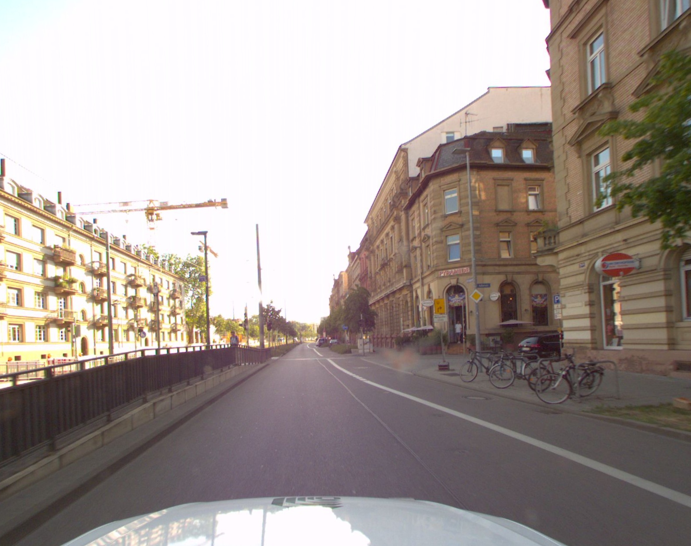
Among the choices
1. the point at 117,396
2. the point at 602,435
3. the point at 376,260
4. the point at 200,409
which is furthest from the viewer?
the point at 376,260

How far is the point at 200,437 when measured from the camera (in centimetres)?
611

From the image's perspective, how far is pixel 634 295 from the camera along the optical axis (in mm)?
13830

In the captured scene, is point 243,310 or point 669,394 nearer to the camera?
point 669,394

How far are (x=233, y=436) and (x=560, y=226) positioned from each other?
627 inches

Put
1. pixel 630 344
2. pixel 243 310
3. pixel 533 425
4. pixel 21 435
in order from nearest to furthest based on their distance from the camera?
pixel 21 435
pixel 533 425
pixel 630 344
pixel 243 310

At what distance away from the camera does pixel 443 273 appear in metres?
32.4

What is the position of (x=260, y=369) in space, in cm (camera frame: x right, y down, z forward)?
(-429, 477, 2029)

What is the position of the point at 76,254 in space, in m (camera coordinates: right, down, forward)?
(-30.49, -2.10, 45.36)

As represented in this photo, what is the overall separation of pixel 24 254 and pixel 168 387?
1509 inches

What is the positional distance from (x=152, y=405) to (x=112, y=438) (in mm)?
1652

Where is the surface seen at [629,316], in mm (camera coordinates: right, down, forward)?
(8695, 1434, 14030)

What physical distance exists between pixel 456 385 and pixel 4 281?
126 ft

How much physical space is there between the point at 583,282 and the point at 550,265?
3.79 m

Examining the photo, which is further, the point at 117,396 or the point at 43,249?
the point at 43,249

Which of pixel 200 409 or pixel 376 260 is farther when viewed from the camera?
pixel 376 260

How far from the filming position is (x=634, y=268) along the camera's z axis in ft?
45.4

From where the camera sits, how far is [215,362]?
13.0m

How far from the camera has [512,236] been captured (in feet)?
107

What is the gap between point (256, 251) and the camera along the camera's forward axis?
30.1 metres

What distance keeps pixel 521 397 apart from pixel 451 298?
72.1ft

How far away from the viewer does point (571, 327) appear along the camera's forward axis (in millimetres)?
16812

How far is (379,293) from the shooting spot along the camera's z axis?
54.8m
